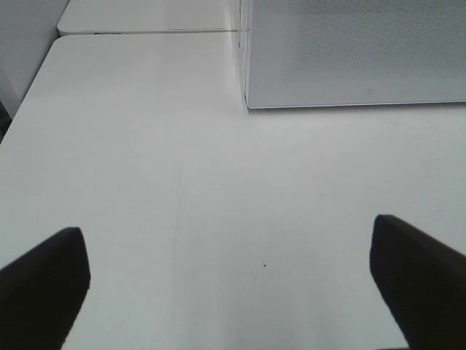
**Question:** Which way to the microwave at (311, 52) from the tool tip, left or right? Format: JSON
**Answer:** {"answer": "right"}

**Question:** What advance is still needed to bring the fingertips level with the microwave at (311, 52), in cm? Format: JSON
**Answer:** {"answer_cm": 37.3}

